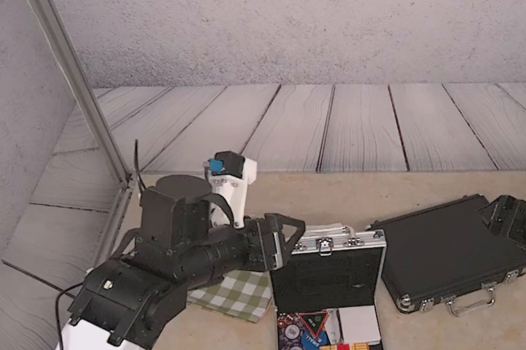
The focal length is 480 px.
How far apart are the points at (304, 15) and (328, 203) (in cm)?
43.7
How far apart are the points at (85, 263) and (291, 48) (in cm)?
66.9
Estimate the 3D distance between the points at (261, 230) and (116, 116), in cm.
75.2
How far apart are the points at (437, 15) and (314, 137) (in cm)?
39.8
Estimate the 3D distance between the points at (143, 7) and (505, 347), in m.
0.96
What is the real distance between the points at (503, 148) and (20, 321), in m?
1.11
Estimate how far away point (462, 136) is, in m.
1.19
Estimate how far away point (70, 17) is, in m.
0.95
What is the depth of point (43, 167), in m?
0.94
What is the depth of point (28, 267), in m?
0.86
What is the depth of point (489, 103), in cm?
112.0
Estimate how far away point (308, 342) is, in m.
0.92
